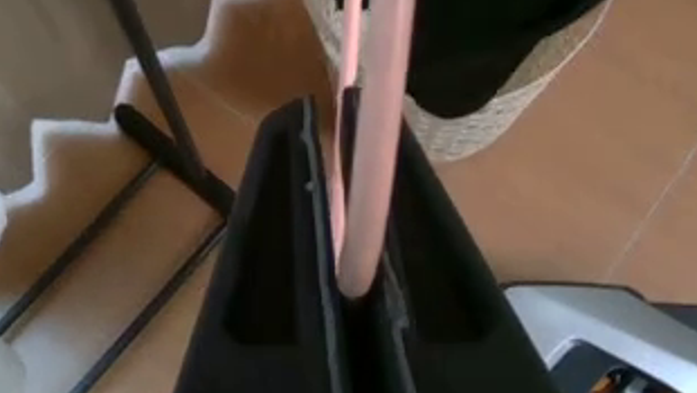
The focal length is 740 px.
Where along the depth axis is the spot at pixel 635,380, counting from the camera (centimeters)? approximately 93.6 cm
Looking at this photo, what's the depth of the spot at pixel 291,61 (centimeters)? approximately 131.2 cm
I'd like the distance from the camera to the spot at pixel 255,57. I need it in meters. approximately 1.310 m
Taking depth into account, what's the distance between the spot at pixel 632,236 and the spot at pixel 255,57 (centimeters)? approximately 70.4 cm
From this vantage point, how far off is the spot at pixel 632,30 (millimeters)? approximately 1363 mm
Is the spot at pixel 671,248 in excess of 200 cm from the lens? no
